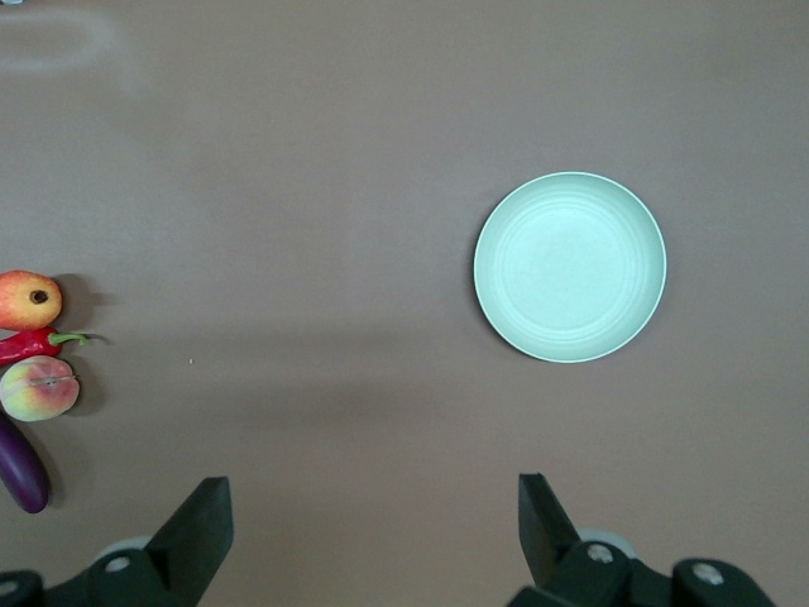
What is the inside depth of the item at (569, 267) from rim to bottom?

0.016 m

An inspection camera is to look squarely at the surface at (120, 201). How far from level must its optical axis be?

90 degrees

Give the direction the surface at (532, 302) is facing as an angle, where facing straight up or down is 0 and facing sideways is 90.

1 degree

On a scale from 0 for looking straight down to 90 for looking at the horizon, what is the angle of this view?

5 degrees

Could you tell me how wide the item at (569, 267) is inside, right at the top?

0.212 m

